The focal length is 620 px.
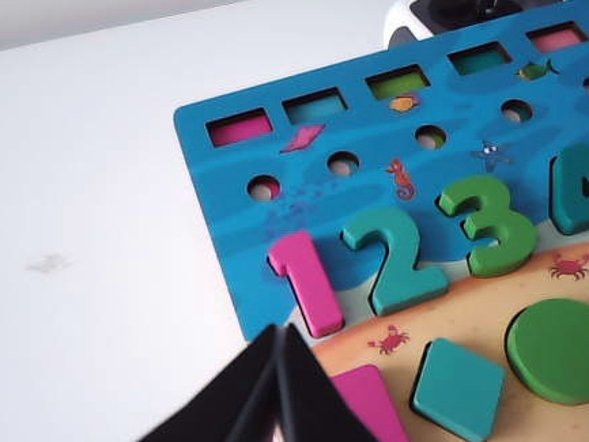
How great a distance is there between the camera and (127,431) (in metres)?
0.224

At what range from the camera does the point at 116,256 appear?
291 millimetres

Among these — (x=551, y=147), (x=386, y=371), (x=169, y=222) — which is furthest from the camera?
(x=169, y=222)

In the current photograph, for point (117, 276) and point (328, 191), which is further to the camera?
point (117, 276)

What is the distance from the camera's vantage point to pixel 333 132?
9.61 inches

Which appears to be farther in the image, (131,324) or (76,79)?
(76,79)

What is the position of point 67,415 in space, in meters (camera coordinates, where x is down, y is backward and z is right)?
(0.073, -0.232, -0.085)

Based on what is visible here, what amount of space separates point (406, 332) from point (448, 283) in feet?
0.070

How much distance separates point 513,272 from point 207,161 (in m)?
0.120

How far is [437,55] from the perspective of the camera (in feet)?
0.864

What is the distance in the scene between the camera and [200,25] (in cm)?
48.3

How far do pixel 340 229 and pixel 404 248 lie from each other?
25 millimetres

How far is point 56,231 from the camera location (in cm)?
30.8

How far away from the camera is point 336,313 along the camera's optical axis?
7.67 inches

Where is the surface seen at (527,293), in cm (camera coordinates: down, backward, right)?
(2.4, -20.3, 7.8)

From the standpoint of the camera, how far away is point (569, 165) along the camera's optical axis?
0.223 metres

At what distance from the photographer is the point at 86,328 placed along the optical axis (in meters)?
0.260

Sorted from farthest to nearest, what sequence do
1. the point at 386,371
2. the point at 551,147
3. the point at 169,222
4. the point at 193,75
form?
the point at 193,75 → the point at 169,222 → the point at 551,147 → the point at 386,371

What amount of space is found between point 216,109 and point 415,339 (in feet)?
0.404

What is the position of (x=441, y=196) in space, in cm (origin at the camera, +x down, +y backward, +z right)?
(-0.9, -22.1, 5.3)

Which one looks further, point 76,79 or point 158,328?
point 76,79

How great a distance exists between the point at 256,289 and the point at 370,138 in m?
0.078

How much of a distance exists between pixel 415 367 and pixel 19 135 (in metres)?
0.295
